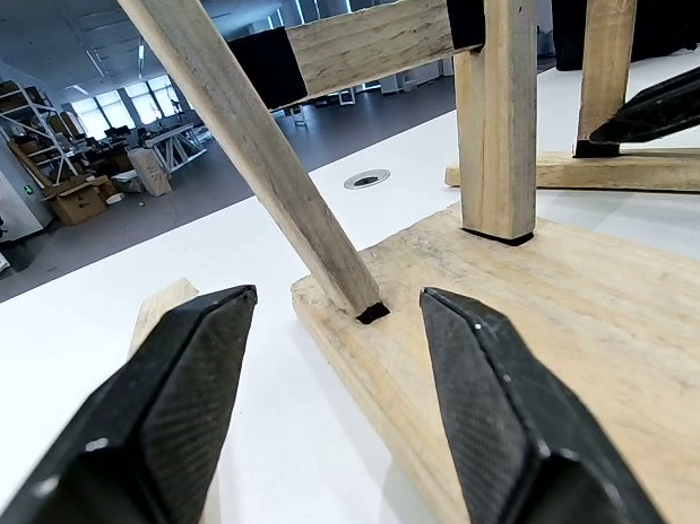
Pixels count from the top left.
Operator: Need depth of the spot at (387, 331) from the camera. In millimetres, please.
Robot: Maybe 152 mm.
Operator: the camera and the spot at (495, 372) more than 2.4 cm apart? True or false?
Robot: true
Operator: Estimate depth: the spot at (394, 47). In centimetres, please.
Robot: 15.2 cm, roughly.
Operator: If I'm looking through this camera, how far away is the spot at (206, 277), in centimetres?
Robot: Approximately 32.1 cm.
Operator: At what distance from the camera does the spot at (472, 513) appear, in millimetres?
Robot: Roughly 64 mm from the viewpoint.
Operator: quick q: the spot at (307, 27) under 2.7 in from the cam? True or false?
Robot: false
